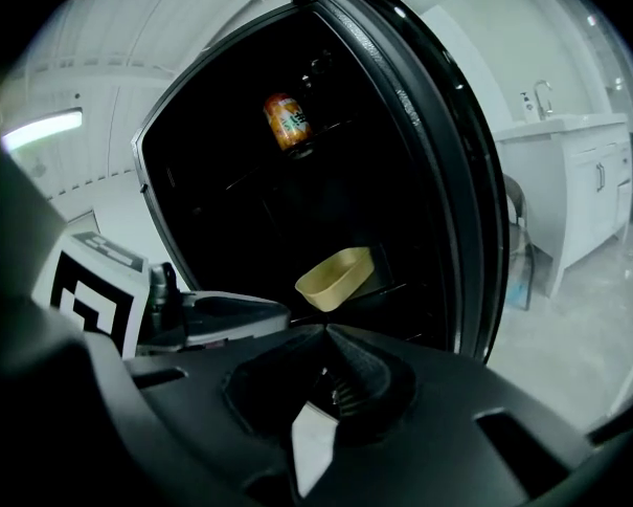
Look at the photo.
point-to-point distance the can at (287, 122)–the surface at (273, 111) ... 0.03 meters
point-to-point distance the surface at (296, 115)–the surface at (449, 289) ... 0.34 meters
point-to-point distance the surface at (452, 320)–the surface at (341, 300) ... 0.18 meters
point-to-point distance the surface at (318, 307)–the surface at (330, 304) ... 0.03 meters
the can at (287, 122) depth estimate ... 0.20 meters
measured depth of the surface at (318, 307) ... 0.28 meters
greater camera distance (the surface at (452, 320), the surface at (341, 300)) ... The surface at (341, 300)
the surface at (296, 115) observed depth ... 0.20 meters
